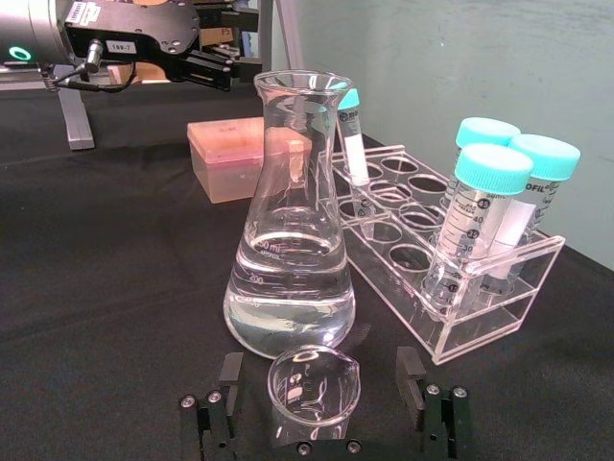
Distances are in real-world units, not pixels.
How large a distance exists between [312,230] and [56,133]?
45.4cm

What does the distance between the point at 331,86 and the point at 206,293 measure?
0.538 ft

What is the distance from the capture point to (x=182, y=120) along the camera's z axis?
554 millimetres

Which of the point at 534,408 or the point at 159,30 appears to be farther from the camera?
the point at 159,30

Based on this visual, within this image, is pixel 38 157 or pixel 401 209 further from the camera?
pixel 38 157

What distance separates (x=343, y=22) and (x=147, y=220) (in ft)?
3.264

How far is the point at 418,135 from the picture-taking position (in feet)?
3.122

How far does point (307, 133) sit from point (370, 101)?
98.4 cm

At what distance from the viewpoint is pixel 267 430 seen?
7.40 inches

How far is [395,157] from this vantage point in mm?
317

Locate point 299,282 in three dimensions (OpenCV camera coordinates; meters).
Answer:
(-0.003, 0.028, 0.204)

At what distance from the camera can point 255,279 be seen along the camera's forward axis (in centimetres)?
20.5

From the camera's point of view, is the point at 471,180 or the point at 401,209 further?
the point at 401,209

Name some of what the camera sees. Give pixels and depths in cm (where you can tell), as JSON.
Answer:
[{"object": "clear rack", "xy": [499, 288]}, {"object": "conical flask", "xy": [290, 278], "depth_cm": 20.3}, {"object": "small glass beaker", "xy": [312, 389]}]

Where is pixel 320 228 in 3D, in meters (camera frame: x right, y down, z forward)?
(0.008, -0.002, 0.202)

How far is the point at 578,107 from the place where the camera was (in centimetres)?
62.7

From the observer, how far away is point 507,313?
0.834ft

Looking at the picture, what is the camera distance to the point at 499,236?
217 millimetres
